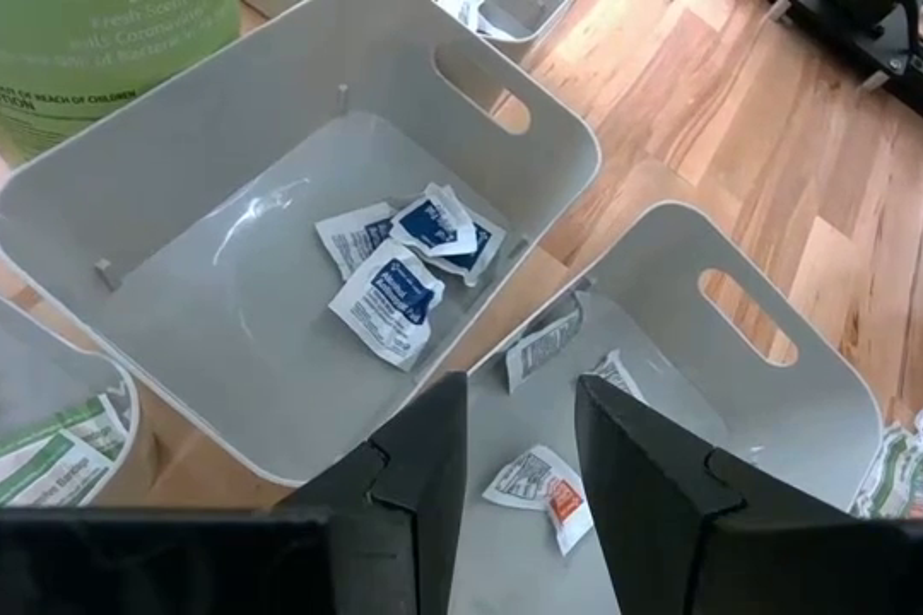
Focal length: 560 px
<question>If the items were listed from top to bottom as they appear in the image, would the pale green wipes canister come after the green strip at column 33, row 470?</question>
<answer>No.</answer>
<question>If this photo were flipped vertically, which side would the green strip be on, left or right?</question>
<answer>Left.</answer>
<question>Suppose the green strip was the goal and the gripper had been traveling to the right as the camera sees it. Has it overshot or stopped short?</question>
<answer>Overshot.</answer>
